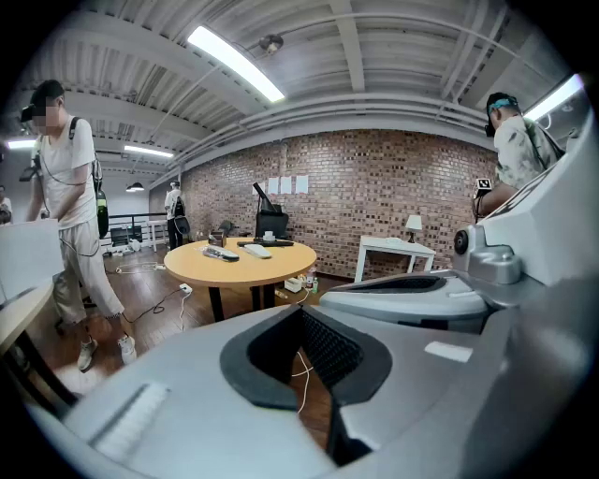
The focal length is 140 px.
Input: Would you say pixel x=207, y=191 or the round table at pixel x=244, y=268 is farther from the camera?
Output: Pixel x=207, y=191
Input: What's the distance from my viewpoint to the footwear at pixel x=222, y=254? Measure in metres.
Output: About 0.684 m
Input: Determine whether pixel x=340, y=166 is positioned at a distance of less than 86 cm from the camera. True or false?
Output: False
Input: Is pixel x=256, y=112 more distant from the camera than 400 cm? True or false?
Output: False
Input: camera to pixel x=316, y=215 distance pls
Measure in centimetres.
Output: About 218.1 cm
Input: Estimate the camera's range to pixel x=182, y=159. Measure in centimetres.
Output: About 309.5 cm
